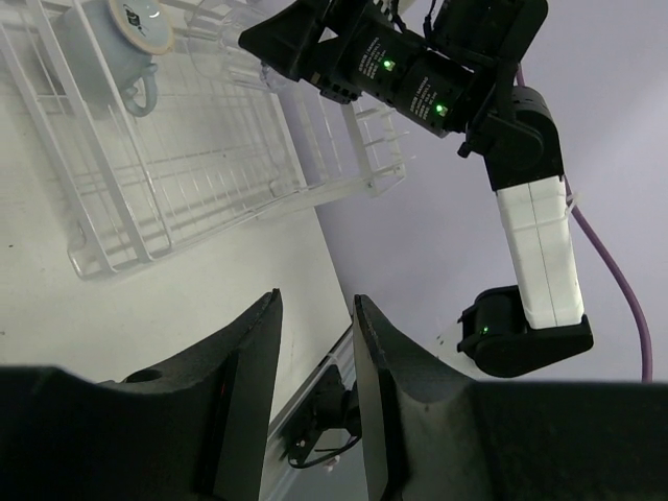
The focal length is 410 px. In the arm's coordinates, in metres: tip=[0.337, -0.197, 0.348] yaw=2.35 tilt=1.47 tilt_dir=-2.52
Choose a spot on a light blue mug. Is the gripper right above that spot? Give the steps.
Light blue mug: at (133, 30)
Going straight down, the gripper lands: left of the picture
Error right in the picture: about -0.021 m, ignoring height (the point only appears right of the landing spot because of the viewpoint)
Error up in the picture: about 0.285 m
Picture right, in the arm's axes = (cos(yaw), sin(yaw)) = (cos(2.35), sin(2.35)) = (-0.703, 0.711)
Picture up, in the arm's axes = (-sin(yaw), cos(yaw)) = (-0.711, -0.703)
Move = error right * picture right + error up * picture up = -0.021 * (-0.703, 0.711) + 0.285 * (-0.711, -0.703) = (-0.188, -0.215) m
Goal = tip + move = (0.337, -0.197) + (-0.188, -0.215) = (0.149, -0.412) m
Length of the move = sqrt((-0.188)^2 + (-0.215)^2) = 0.286 m
Lined up (within 0.02 m)? 0.286 >= 0.02, so no
